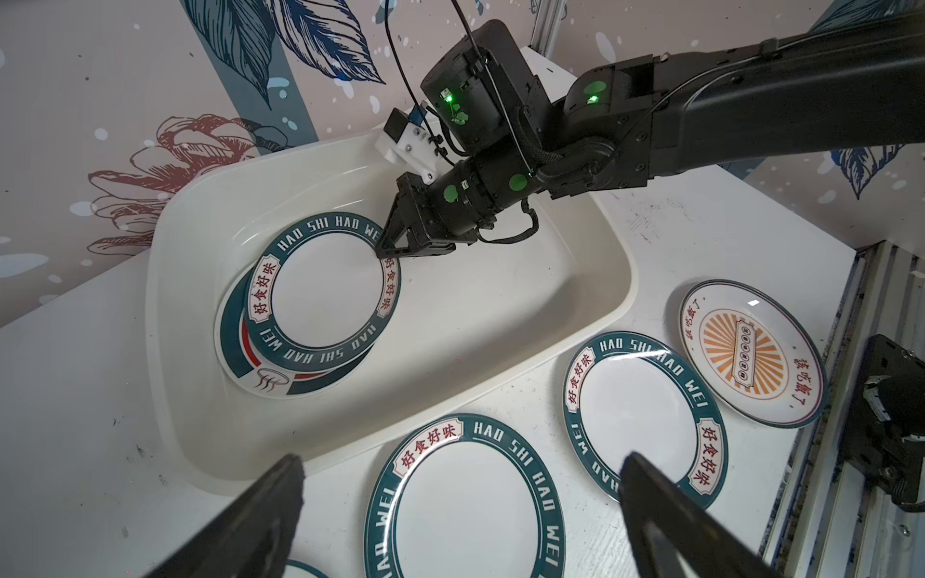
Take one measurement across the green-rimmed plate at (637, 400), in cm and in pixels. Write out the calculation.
Real size ≈ 17.9 cm
Edge pixels: (564, 410), (723, 424)
Size in pixels = √((723 − 564)² + (424 − 410)²) = 160 px
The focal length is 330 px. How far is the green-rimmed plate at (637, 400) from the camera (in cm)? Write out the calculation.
Depth = focal length × real size / size in pixels = 330 × 17.9 / 160 = 36.9 cm
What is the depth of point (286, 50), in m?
0.413
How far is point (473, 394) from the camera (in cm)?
27.4
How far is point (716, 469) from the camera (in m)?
0.338
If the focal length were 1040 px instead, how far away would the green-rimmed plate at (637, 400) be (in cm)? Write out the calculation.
Depth = focal length × real size / size in pixels = 1040 × 17.9 / 160 = 116.3 cm
